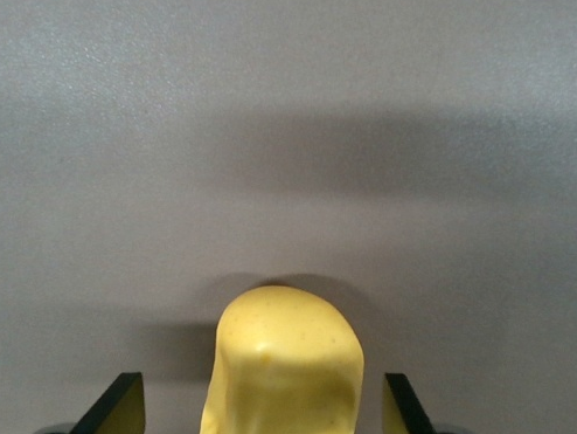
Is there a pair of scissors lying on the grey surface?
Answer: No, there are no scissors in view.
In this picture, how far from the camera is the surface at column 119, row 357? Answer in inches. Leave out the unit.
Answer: 7.0
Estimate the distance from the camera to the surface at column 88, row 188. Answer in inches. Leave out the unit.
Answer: 6.5
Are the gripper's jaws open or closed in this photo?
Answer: They are open.
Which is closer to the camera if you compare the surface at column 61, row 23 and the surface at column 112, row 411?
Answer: surface at column 112, row 411
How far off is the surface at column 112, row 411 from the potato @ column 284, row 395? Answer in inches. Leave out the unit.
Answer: 2.0
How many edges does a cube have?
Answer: A cube has 12 edges.
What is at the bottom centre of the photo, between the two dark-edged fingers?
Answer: It is a smooth yellow object with a rounded top, which looks like a potato.
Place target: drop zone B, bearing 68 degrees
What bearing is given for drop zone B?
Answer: 68 degrees
